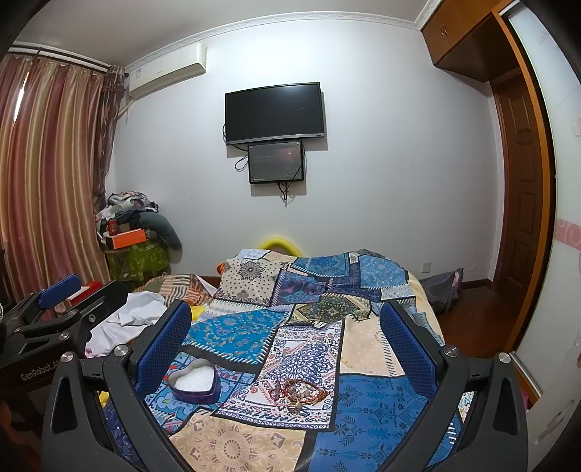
How far would I have to move to get from the point at (474, 253) to the point at (427, 114) in a straight line?
A. 19ft
B. 4ft
C. 9ft
B.
Tell me how far into the scene the point at (474, 253) sits, measured from the camera.
A. 2ft
B. 3ft
C. 7ft
D. 5ft
D.
Compute the depth of the point at (117, 104) in camera coordinates.
A. 5ft
B. 9ft
A.
Tell me the distance from the camera to the point at (224, 130).
A. 5ft
B. 8ft
A.
camera to the point at (134, 226) distance pls
A. 8ft
B. 5ft
B.
